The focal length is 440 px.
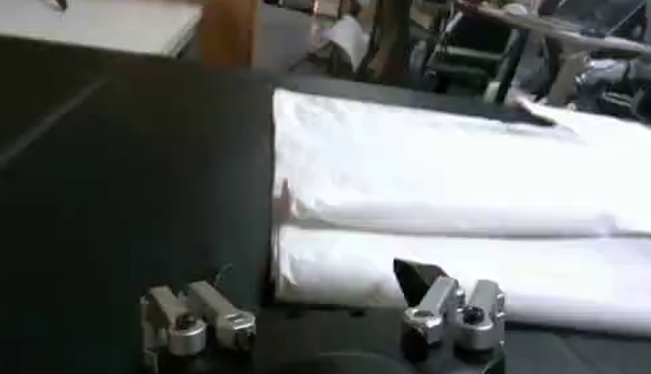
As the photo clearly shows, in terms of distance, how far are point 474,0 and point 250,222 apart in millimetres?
2237

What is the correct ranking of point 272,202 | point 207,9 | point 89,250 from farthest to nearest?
1. point 207,9
2. point 272,202
3. point 89,250

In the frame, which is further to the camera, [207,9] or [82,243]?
[207,9]

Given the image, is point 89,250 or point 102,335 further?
point 89,250

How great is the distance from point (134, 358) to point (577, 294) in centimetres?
25.0

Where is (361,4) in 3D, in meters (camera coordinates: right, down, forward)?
(0.294, -1.518, 3.583)

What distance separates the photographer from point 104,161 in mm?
331

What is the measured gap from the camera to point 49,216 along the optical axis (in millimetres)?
266

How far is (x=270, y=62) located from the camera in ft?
12.075

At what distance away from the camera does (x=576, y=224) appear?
35.0cm

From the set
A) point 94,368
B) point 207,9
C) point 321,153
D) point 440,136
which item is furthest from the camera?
point 207,9

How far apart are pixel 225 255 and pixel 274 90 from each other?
0.997 feet

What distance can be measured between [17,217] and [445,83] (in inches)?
60.44

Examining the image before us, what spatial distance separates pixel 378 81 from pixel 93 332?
160.5 cm

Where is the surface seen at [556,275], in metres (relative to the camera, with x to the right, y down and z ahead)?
(0.146, 0.056, 0.288)

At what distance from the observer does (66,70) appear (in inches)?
18.91

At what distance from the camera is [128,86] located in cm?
46.9

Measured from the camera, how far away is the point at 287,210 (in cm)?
29.8

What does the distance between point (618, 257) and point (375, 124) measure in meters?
0.233

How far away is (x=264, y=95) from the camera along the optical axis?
0.510 meters

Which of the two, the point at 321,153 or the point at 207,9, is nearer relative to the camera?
the point at 321,153

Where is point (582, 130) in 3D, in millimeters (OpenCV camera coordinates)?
(325, -73, 570)

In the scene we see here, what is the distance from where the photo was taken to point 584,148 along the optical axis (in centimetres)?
50.9
